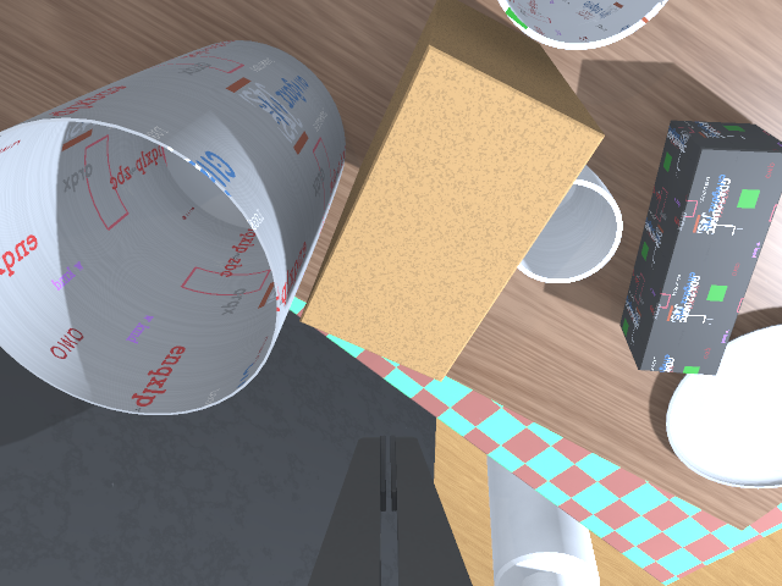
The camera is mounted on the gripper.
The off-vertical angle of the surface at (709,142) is 1°.
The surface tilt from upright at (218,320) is 1°.
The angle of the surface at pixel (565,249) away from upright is 4°.
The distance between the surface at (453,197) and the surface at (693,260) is 0.197 m.
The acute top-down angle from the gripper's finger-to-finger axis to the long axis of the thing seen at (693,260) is 89°.
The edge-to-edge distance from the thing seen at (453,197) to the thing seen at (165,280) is 0.007 m.
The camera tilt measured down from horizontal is 59°.
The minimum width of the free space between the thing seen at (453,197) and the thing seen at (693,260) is 0.087 m.
